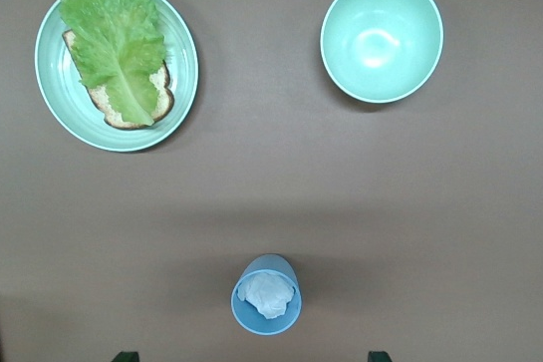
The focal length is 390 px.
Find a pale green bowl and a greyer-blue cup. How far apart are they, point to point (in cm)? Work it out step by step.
Pale green bowl: pixel (382, 39), depth ≈ 46.2 cm
Greyer-blue cup: pixel (267, 325), depth ≈ 47.0 cm
Gap in the image plane ≈ 37.2 cm
Depth gap = 47.0 − 46.2 = 0.8 cm
Straight-line distance = √(gap in the image plane² + depth gap²) = √(37.2² + 0.8²) = 37.2 cm
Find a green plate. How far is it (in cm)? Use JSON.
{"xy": [58, 109], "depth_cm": 47.7}
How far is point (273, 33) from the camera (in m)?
0.475
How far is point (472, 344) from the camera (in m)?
0.546
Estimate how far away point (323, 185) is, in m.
0.509
